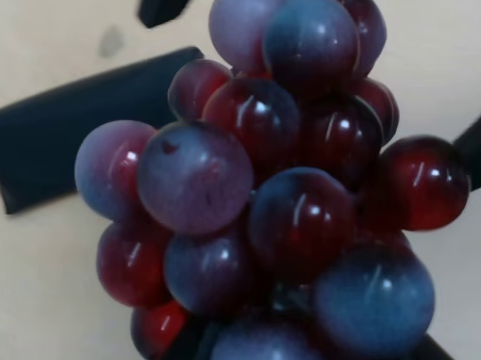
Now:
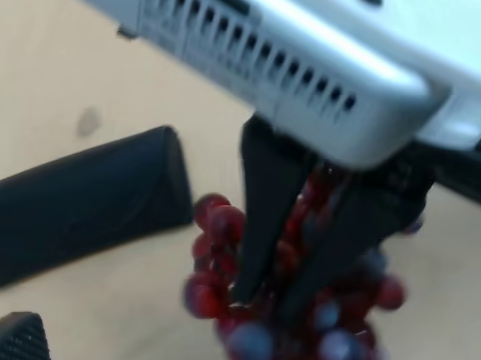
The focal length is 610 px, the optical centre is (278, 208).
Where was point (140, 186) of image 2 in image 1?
[163, 113]
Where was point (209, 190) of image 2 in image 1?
hidden
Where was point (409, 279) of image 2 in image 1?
hidden
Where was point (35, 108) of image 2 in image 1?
[54, 25]
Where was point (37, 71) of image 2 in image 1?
out of view
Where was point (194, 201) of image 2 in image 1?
hidden
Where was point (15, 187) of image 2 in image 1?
[32, 108]
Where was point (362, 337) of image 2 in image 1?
moved
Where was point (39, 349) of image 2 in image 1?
on the gripper
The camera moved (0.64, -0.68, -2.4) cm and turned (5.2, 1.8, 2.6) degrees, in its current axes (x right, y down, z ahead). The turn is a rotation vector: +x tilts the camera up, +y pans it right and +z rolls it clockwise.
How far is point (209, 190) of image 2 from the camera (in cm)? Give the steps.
Same point in image 1: hidden, so can't triangulate
Estimated depth ≈ 45.0 cm
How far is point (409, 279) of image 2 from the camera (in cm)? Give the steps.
Same point in image 1: hidden, so can't triangulate
Estimated depth ≈ 42.1 cm
